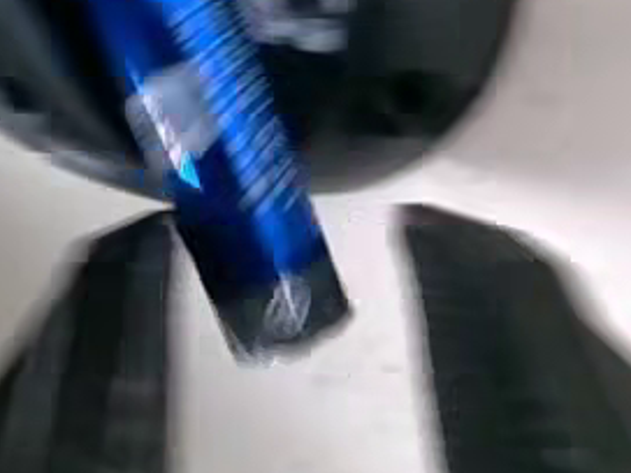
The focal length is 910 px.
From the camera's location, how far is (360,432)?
5.10 inches

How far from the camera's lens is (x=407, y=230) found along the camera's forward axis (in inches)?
3.81

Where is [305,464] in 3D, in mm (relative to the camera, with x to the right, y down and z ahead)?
(-2, 33, 136)

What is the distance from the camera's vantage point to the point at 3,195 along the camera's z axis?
0.13 metres

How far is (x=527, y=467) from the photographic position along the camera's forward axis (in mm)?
69

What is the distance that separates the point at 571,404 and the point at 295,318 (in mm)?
29

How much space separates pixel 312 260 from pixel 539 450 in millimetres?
30

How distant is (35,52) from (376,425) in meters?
0.07

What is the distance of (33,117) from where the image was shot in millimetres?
91

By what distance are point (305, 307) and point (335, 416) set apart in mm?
44

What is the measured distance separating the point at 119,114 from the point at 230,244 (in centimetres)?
1.8

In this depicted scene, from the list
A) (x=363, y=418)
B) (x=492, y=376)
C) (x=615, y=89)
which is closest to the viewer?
(x=492, y=376)

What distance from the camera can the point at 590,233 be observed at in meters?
0.11

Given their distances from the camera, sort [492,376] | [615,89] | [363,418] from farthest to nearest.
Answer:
[363,418], [615,89], [492,376]

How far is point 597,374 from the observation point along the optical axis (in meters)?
0.07

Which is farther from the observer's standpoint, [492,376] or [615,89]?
[615,89]

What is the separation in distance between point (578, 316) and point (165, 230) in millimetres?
40

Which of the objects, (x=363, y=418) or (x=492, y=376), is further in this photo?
(x=363, y=418)

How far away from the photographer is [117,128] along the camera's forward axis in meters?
0.09

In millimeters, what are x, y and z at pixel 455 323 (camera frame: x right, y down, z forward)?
(12, 8, 85)

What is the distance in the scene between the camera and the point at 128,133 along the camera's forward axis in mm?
91

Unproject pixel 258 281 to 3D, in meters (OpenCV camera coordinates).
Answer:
(-0.006, 0.004, 0.089)

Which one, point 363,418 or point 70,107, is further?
point 363,418
